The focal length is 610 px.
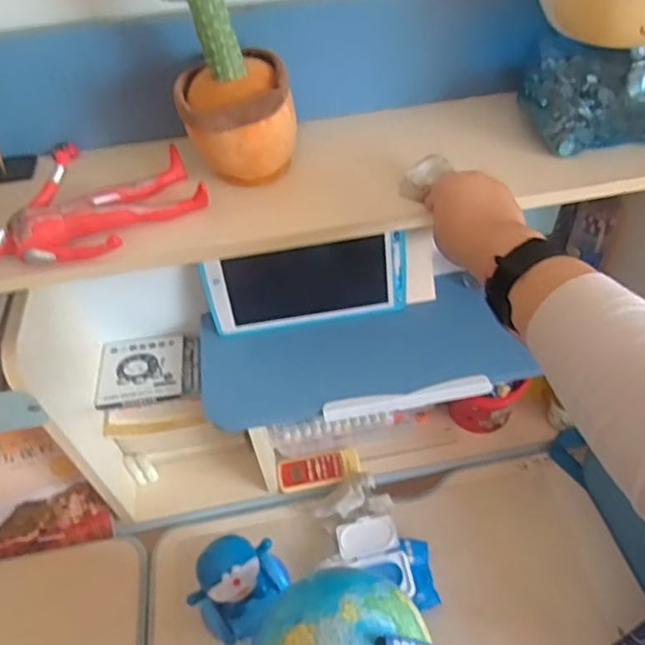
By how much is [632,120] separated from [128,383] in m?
0.765

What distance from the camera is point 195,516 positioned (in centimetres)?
103.9

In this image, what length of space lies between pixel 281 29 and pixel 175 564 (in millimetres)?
772

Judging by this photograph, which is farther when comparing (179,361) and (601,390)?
(179,361)

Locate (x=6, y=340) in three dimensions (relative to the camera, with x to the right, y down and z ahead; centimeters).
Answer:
(-35.2, 1.8, 70.2)

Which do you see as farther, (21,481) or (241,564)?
(21,481)

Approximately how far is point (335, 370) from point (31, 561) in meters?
0.556

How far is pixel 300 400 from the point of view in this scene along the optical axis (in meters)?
0.966

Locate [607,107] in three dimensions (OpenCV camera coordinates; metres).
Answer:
(0.311, -0.234, 0.633)

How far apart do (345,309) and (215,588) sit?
428 mm

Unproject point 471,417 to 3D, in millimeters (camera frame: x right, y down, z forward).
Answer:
(254, 159, 1018)

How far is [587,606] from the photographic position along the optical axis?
0.860m

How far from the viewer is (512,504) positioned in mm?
959

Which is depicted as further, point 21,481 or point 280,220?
point 21,481

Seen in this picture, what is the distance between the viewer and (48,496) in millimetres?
967

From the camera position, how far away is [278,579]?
84.5 centimetres

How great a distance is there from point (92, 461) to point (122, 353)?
0.584 ft

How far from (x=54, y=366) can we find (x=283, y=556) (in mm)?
440

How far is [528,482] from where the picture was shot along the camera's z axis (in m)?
0.979

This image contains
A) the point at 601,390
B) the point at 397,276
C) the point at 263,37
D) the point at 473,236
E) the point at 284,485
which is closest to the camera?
the point at 601,390

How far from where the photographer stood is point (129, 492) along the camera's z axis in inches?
40.54

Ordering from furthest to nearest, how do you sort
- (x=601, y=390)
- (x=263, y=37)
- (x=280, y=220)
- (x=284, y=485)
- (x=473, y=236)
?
(x=284, y=485) > (x=263, y=37) > (x=280, y=220) > (x=473, y=236) > (x=601, y=390)

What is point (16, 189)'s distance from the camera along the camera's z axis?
67.7 centimetres
